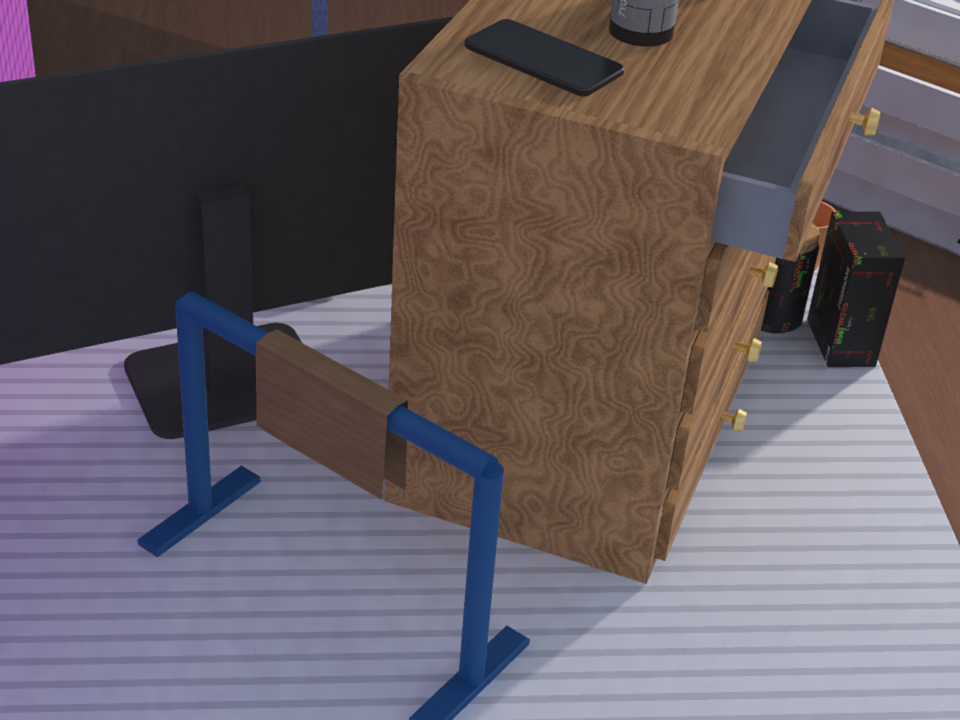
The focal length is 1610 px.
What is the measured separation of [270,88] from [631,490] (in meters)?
0.584

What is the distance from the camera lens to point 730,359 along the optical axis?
182.1cm

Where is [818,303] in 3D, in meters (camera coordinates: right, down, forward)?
(0.442, -0.074, 2.107)

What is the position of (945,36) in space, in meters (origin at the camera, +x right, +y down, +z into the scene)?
(1.004, -0.698, 3.478)

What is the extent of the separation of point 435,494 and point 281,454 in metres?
0.206

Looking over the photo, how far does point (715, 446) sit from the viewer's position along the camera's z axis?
6.354ft

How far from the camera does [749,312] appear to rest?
1.877m

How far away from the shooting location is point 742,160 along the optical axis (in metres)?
1.619

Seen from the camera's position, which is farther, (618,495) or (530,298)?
(618,495)

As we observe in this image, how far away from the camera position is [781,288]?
207.6 cm

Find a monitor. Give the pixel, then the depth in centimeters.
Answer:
(198, 200), 178.5 centimeters

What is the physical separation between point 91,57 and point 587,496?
114.61 inches

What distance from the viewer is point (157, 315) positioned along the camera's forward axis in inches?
73.64

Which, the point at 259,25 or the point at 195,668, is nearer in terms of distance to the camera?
the point at 195,668

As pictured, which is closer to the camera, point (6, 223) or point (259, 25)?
point (6, 223)

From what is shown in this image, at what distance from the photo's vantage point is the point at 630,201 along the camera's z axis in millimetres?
1482

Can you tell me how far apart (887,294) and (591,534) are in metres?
0.546

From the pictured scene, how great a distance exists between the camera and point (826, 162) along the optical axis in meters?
1.505

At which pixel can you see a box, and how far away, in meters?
(855, 289), 2.000 meters
